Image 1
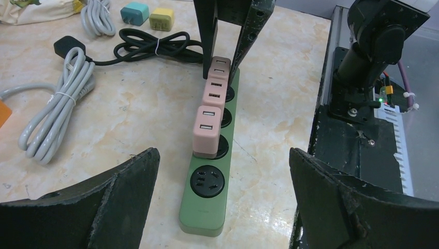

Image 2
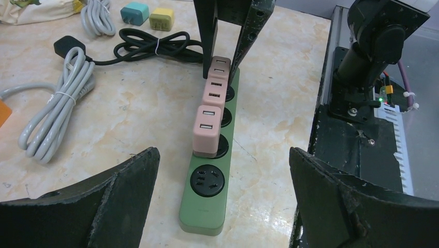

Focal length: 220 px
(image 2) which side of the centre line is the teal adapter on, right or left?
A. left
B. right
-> A. left
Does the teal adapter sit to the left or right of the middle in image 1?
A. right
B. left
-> B. left
